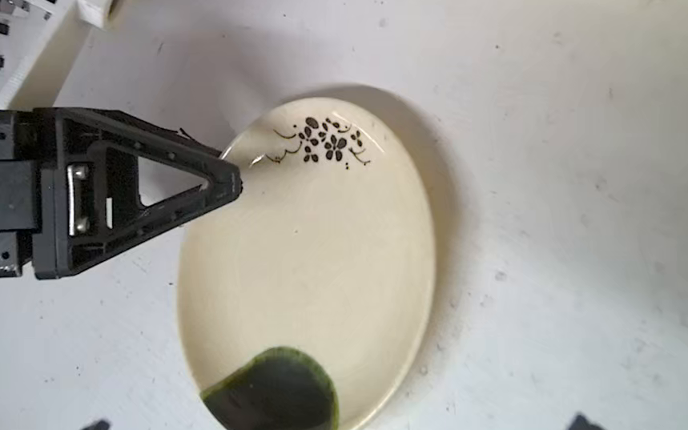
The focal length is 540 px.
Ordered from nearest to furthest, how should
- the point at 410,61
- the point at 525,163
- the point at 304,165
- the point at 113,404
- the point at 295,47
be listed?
the point at 525,163, the point at 410,61, the point at 304,165, the point at 295,47, the point at 113,404

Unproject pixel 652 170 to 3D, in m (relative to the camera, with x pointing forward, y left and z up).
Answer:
(0.196, -0.111, 0.016)

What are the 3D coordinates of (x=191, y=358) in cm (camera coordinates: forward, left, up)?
(28.6, 7.8, -6.7)

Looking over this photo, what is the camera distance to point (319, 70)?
0.955 feet

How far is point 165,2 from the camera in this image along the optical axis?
0.389 m

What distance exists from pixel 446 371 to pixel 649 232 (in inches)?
3.56

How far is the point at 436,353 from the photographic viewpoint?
229 millimetres

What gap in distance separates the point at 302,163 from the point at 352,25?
0.076m

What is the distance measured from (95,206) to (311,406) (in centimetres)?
12.5

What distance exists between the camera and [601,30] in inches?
8.37

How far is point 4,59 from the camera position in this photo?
0.843 feet

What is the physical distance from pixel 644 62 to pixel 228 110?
0.732 ft

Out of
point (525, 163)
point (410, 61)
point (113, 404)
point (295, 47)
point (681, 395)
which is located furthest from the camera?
point (113, 404)

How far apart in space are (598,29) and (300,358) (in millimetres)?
188

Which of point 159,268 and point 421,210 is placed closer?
point 421,210

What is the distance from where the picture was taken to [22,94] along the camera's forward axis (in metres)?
0.240

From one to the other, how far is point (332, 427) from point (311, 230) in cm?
8.5

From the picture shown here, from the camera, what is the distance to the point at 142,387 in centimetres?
32.3

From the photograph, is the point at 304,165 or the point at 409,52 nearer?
the point at 409,52

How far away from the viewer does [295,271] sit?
0.276 m

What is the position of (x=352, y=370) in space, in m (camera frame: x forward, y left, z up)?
(0.248, -0.004, -0.062)

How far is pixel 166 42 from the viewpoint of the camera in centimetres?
37.7

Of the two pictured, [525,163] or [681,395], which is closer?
[681,395]
